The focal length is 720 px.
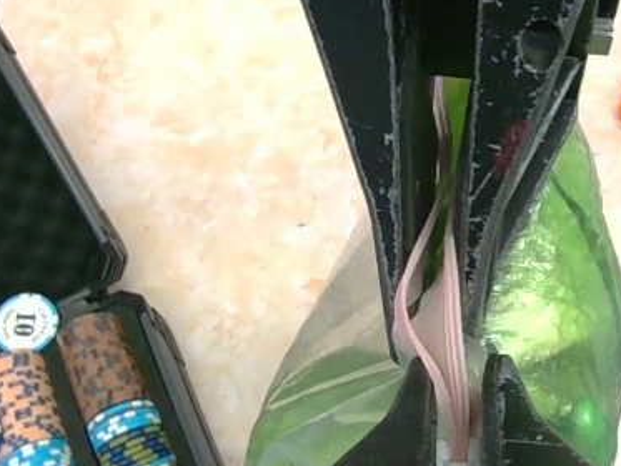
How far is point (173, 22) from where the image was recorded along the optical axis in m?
0.734

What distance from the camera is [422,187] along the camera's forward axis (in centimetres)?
15.2

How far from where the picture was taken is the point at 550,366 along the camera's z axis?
0.182 m

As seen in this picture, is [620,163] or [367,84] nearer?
[367,84]

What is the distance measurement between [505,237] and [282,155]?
455 millimetres

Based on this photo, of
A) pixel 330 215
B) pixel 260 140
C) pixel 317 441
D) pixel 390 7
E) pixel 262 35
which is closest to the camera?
pixel 390 7

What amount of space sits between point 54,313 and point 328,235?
0.192m

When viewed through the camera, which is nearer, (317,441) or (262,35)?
(317,441)

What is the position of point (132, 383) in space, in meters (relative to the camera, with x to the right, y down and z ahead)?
(-0.104, 0.092, 0.460)

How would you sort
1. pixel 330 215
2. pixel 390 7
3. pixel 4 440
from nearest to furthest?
pixel 390 7 < pixel 4 440 < pixel 330 215

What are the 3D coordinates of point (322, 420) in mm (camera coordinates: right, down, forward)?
(3, 51, 198)

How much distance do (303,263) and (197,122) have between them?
0.589 ft

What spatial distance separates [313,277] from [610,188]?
9.27 inches

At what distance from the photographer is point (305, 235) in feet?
1.856

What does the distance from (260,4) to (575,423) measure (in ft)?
2.008

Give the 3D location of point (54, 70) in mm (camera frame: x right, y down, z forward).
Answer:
(-227, -146, 730)

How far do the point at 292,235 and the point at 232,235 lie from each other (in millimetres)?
47

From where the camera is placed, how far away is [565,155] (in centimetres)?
21.6

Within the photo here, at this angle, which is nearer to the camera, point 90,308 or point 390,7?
point 390,7

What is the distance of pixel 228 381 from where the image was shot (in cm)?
51.4

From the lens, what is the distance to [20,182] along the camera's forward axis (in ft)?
1.724

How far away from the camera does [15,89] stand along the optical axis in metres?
0.507

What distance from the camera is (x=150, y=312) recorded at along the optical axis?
1.662 feet
